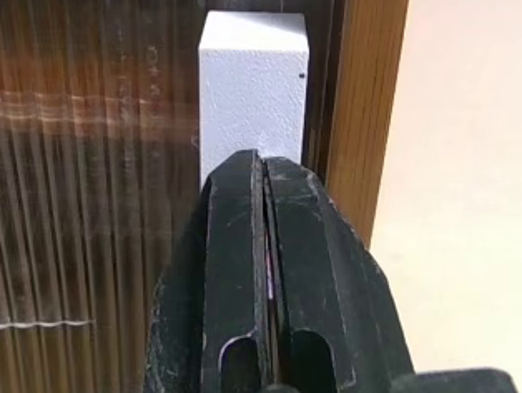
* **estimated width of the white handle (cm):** 1.8
